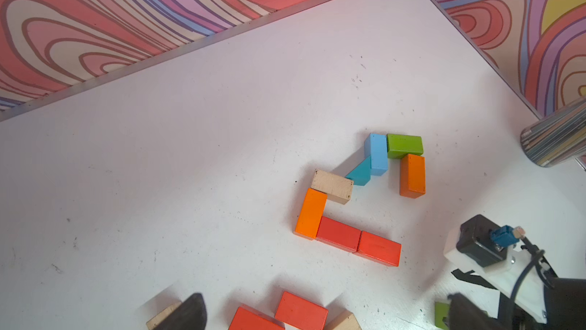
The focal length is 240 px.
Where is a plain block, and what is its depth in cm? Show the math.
Position in the image: (298, 312)
Opposite edges: (278, 304), (324, 323)
Span in the image = √((324 − 278)² + (323 − 304)²) = 50 px
Real span ≈ 5.9 cm
Distance = focal length × real span ÷ span in the image = 240 × 5.9 ÷ 50 = 28.3 cm
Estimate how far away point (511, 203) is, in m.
0.429
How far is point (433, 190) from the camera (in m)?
0.409
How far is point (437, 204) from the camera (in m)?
0.402
